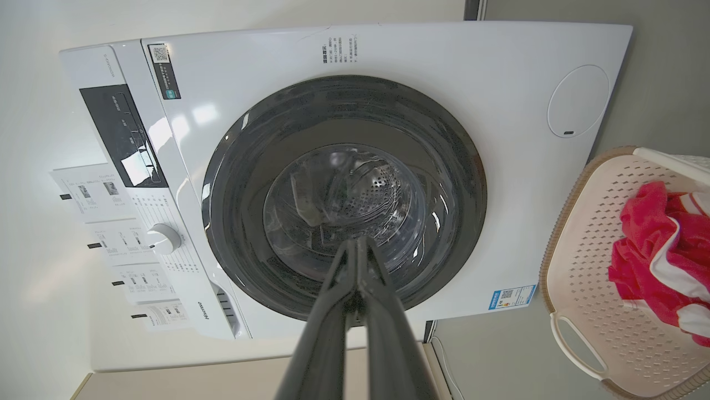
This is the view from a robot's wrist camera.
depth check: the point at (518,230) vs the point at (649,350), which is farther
point at (518,230)
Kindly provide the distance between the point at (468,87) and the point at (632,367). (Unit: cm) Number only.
44.4
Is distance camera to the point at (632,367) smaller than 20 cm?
Nope.
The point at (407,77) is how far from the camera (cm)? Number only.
37.6
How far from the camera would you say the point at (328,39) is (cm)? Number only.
35.2
